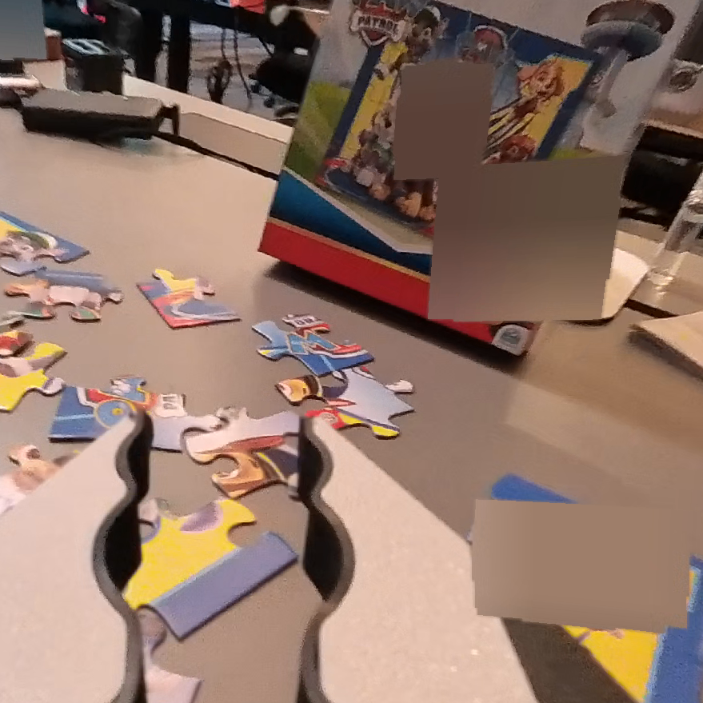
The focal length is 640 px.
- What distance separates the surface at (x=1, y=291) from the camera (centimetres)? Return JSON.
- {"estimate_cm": 35.6}
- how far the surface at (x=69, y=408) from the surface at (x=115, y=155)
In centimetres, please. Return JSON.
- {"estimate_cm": 40.0}
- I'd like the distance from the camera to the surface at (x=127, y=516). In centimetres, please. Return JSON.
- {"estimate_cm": 9.4}
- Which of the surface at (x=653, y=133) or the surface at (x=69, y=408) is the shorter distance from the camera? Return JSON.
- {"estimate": "surface at (x=69, y=408)"}
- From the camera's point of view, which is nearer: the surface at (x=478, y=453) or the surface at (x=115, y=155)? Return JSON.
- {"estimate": "surface at (x=478, y=453)"}
